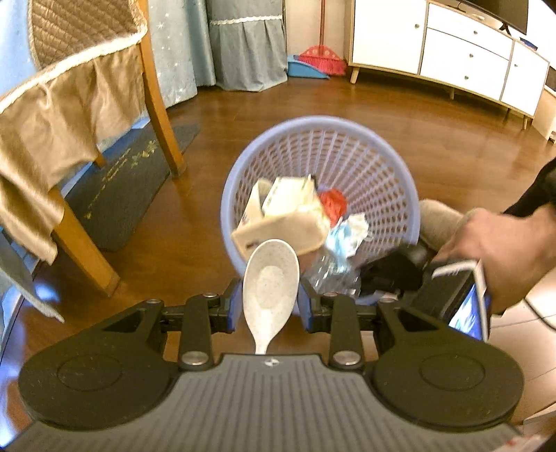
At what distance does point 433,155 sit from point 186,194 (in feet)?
2.751

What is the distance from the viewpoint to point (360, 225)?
1.334ft

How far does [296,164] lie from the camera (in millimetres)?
368

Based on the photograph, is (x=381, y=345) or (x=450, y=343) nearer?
(x=450, y=343)

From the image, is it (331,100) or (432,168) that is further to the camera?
(331,100)

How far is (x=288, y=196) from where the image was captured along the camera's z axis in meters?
0.295

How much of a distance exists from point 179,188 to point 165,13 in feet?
2.797

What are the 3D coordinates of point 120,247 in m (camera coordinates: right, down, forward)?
(-0.365, 0.062, 0.555)

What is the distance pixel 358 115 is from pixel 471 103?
109.1 centimetres

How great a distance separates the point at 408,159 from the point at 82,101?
89.6 centimetres

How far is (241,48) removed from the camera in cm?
103.7

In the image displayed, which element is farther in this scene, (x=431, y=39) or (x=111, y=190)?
(x=431, y=39)

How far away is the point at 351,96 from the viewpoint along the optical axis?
3.690 ft

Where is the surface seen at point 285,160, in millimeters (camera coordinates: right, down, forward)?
(22, -85, 356)

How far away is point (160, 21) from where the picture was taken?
79.7 centimetres

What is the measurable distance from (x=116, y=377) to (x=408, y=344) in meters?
0.078

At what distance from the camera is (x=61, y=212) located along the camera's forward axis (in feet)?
0.802

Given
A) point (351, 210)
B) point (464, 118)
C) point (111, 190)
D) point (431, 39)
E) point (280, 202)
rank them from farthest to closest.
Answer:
point (464, 118)
point (431, 39)
point (111, 190)
point (351, 210)
point (280, 202)

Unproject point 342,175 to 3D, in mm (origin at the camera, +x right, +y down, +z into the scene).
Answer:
(109, -71, 380)

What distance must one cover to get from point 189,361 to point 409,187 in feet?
1.049

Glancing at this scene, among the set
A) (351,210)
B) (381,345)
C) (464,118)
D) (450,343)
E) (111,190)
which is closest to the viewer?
(450,343)

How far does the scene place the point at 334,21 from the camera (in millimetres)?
1165

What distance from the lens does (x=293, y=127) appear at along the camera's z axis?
1.054 feet
